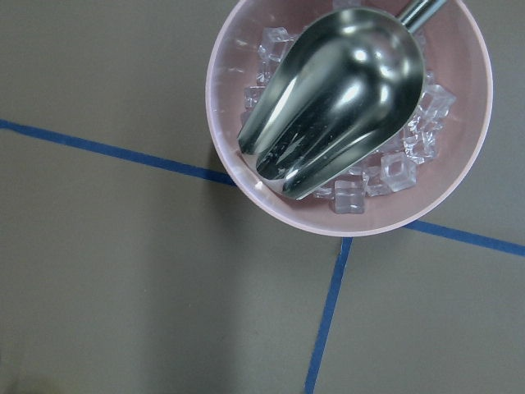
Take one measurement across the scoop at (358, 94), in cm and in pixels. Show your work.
True size ≈ 9.6 cm
Endpoints: (290, 49), (403, 124)
Apparent size = √((403 − 290)² + (124 − 49)²) = 136 px
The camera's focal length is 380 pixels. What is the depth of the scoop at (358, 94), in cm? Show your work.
Distance from the camera = focal length × true size / apparent size = 380 × 9.6 / 136 = 26.8 cm
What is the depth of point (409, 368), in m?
0.368
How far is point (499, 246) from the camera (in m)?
0.361
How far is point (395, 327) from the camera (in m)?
0.367
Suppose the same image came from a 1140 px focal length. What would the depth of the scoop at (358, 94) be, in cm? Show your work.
Distance from the camera = focal length × true size / apparent size = 1140 × 9.6 / 136 = 80.5 cm
